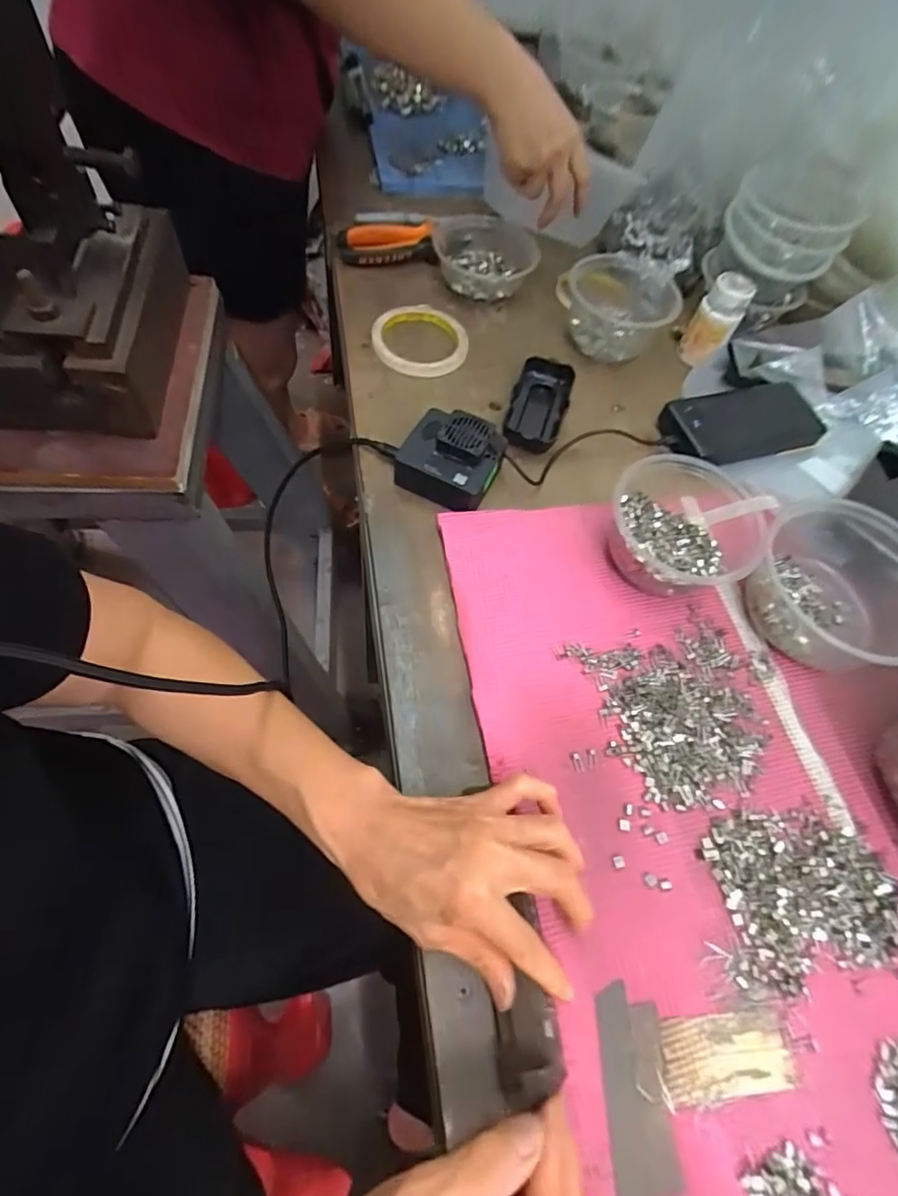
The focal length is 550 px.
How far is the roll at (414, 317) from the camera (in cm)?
56.6
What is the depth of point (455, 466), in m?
0.452
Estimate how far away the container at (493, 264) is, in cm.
62.7
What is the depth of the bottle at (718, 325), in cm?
57.6
